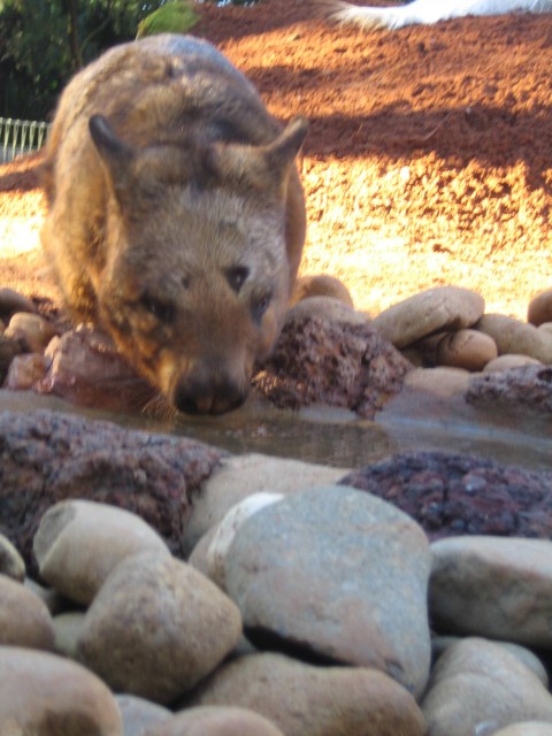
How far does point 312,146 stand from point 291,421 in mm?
4545

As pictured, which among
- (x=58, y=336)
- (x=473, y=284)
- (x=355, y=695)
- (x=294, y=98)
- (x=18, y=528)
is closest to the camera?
(x=355, y=695)

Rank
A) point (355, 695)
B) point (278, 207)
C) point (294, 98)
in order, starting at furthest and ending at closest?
point (294, 98)
point (278, 207)
point (355, 695)

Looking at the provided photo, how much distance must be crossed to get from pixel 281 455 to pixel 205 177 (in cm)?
126

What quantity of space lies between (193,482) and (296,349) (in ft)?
8.47

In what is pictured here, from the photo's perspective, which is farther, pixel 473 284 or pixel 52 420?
pixel 473 284

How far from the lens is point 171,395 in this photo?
438 centimetres

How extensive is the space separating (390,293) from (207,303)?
11.0 ft

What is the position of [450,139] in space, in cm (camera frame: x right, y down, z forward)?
(136, -179, 905)

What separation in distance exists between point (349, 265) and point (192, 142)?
3235 mm

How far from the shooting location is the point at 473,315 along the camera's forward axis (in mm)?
6340

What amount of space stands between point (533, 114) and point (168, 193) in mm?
5311

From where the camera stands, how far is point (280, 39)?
40.1ft

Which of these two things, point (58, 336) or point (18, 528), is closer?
point (18, 528)

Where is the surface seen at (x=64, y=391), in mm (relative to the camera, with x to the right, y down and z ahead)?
(-1007, 112, 5516)

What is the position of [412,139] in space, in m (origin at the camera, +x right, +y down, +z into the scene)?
(1.07, -1.79, 9.09)

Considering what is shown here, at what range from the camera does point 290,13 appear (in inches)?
521

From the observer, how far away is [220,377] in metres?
4.26

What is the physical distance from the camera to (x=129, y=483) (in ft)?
9.79

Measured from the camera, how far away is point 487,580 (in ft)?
7.51

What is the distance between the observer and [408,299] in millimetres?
6469

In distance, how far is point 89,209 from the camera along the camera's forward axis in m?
5.33

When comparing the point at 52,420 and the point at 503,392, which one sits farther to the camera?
the point at 503,392
